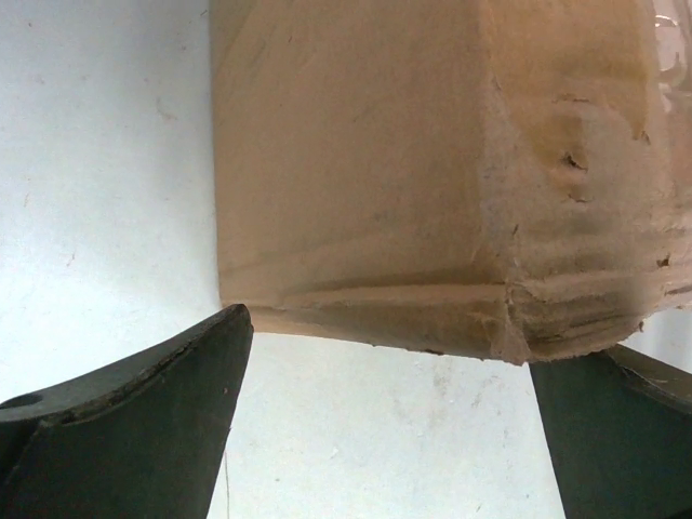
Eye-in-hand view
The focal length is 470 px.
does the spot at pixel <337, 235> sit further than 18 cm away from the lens No.
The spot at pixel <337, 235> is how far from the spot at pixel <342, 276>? 1.1 cm.
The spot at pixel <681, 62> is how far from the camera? 9.3 cm.
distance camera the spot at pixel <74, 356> 22.2 cm.
